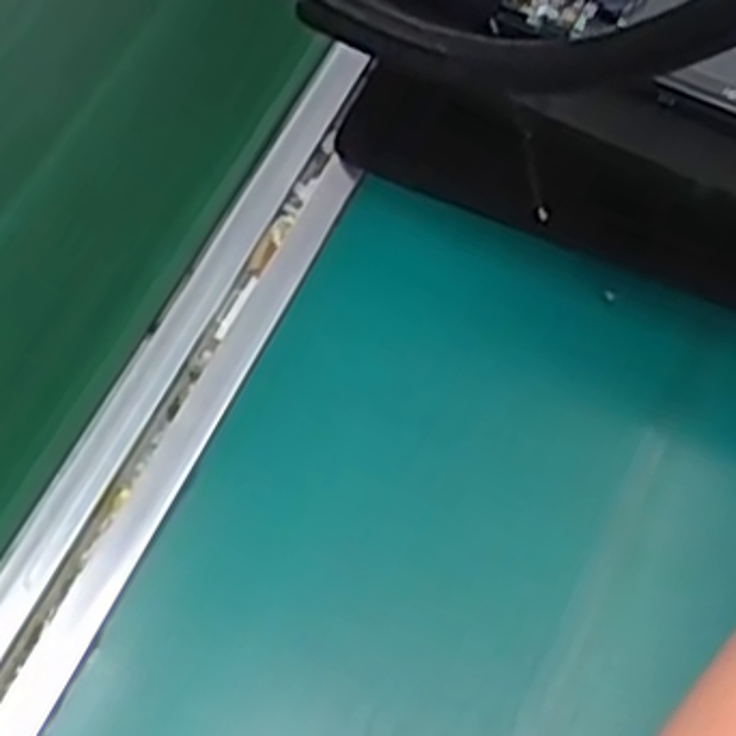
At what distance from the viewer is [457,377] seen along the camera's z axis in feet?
1.791

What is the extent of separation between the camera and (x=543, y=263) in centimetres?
49.5

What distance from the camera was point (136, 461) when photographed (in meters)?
0.468

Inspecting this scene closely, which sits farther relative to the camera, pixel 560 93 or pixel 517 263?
pixel 517 263

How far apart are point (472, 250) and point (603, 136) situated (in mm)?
106

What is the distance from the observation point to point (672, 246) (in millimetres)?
457

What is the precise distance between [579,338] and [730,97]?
0.139 meters

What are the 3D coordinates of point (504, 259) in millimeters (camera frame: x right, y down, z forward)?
(56, -44, 501)

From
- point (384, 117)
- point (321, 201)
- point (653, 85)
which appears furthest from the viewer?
point (321, 201)

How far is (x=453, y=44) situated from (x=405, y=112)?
0.039 m

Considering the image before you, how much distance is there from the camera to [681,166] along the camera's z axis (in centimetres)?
40.1

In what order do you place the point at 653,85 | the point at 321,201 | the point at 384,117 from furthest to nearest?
1. the point at 321,201
2. the point at 384,117
3. the point at 653,85

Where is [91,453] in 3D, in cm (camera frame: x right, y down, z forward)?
(-10.1, 3.1, 45.9)

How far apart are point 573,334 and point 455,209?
0.072 metres

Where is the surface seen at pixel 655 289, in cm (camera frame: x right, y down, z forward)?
(11.4, -3.1, 48.5)

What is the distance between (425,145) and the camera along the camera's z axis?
0.472m

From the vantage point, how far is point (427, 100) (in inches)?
17.63

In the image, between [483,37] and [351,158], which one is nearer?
[483,37]

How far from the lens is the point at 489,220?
1.624 feet

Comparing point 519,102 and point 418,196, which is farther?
point 418,196

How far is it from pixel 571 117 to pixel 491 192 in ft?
0.233

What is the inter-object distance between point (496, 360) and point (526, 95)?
14.5cm

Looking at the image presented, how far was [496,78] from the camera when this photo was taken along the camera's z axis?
16.83 inches
